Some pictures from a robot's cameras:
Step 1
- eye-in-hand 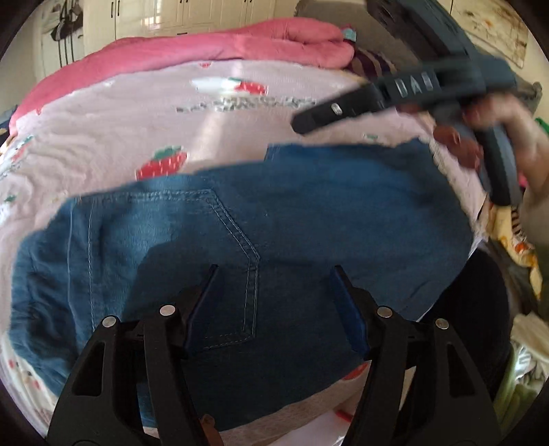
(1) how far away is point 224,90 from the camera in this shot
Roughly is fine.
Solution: 34 centimetres
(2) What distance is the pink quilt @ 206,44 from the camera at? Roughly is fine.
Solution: 48 centimetres
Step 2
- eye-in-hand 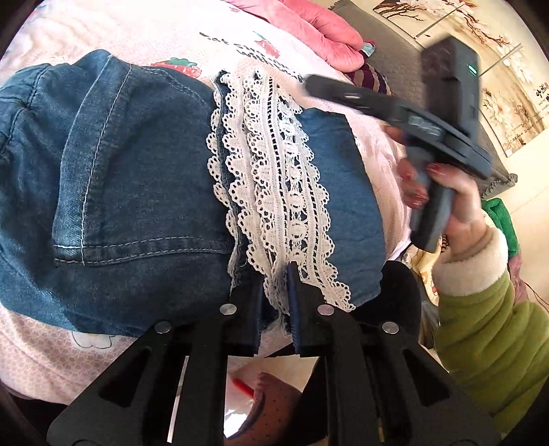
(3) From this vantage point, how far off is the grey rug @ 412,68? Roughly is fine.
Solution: 97 centimetres
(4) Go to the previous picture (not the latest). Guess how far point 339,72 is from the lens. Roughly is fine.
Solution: 75 centimetres
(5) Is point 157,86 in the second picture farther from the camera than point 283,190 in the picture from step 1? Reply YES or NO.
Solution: NO
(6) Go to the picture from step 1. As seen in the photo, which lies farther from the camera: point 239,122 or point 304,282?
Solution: point 239,122
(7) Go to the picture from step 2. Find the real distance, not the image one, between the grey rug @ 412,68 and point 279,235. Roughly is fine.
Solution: 169 centimetres
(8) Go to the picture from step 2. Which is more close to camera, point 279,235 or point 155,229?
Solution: point 155,229
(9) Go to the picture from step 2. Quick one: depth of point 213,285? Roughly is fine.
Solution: 9 centimetres
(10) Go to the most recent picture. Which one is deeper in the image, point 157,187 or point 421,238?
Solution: point 421,238
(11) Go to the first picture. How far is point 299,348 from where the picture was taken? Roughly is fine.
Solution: 10 centimetres
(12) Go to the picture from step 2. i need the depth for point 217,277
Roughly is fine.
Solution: 9 centimetres
